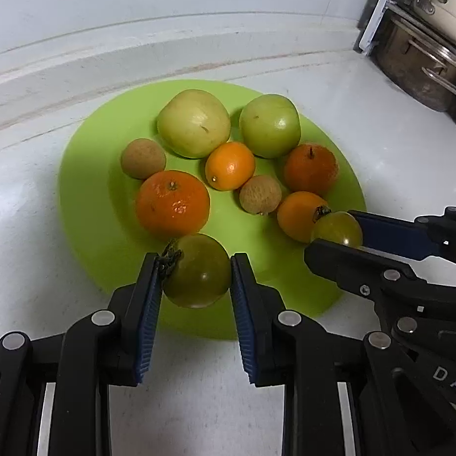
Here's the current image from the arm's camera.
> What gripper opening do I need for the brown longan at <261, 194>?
27 millimetres
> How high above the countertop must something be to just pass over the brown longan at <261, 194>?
29 millimetres
